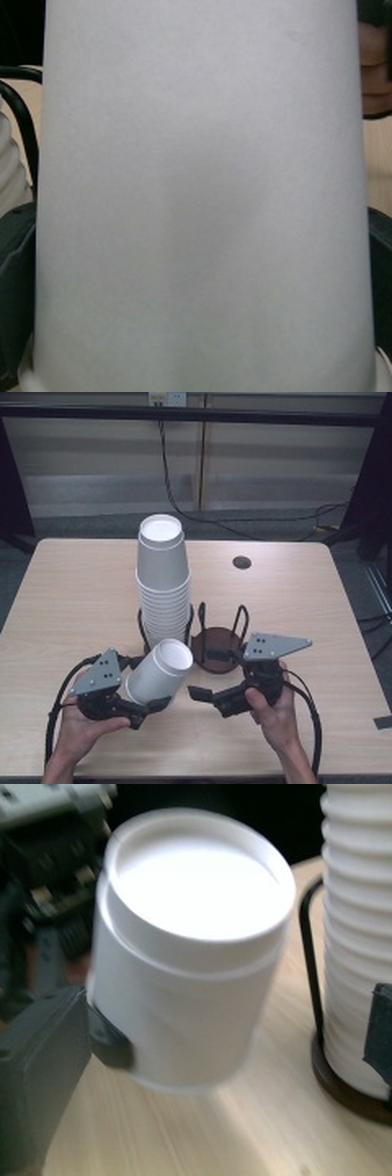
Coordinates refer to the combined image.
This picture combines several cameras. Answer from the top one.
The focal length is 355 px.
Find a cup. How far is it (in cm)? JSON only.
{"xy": [203, 196], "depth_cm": 5.8}
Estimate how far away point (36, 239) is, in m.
0.076
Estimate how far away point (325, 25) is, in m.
0.062
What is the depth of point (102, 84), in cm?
6.1
